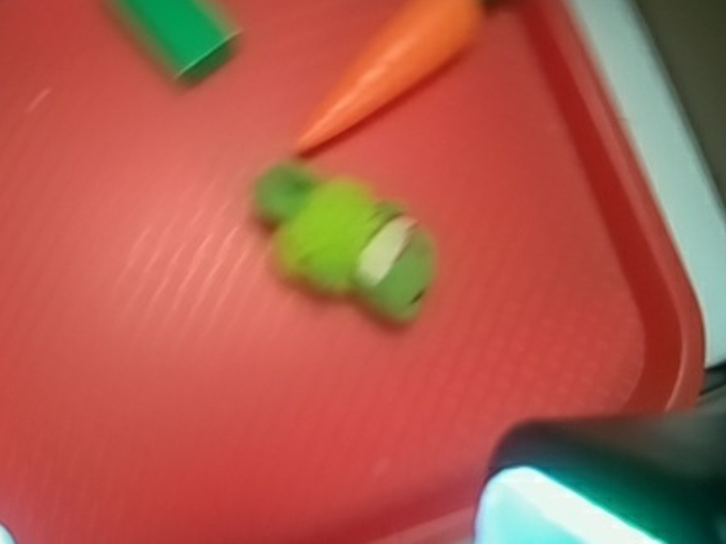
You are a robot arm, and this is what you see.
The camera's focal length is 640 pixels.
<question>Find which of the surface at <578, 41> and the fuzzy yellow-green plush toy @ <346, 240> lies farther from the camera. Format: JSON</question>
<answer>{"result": "surface at <578, 41>"}</answer>
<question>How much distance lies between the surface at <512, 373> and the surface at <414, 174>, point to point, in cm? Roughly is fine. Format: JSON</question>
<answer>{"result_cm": 9}</answer>
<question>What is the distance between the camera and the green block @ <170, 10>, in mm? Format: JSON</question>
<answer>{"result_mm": 267}</answer>
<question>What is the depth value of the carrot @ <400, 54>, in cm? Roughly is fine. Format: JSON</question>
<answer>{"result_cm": 27}</answer>
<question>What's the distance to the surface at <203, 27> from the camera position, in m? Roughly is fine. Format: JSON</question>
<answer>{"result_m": 0.27}</answer>
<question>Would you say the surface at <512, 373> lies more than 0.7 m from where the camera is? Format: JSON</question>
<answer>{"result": false}</answer>
